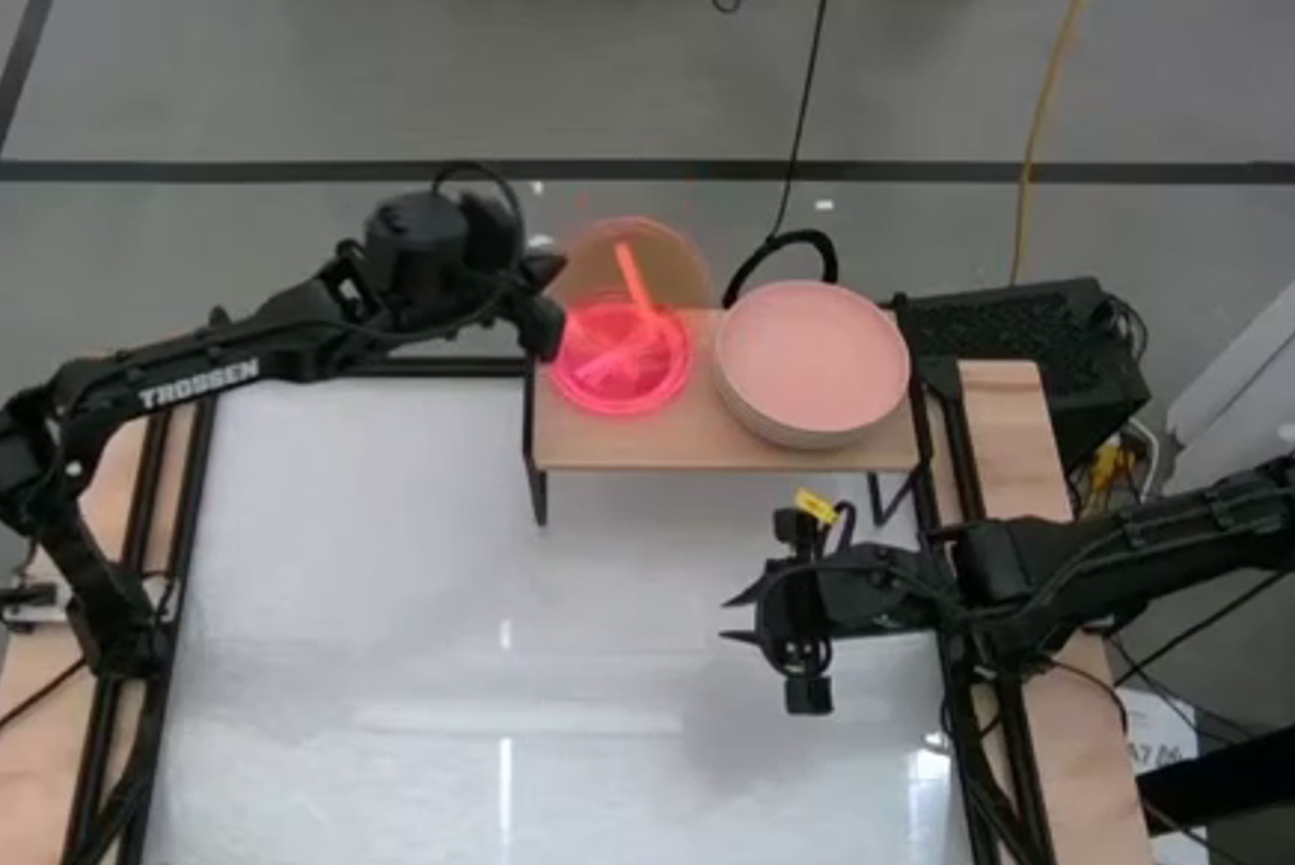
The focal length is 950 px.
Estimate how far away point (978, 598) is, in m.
0.72
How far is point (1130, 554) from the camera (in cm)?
70.3
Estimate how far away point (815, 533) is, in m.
0.86
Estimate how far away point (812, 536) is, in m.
0.85
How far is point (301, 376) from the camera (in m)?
0.75
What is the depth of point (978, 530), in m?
0.73
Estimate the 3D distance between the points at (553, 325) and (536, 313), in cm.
1.9
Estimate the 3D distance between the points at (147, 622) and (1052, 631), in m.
0.87
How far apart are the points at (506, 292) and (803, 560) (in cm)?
35.8
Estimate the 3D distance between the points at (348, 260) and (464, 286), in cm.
9.8
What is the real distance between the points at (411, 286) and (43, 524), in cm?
33.3
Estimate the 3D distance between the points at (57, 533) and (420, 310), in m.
0.35
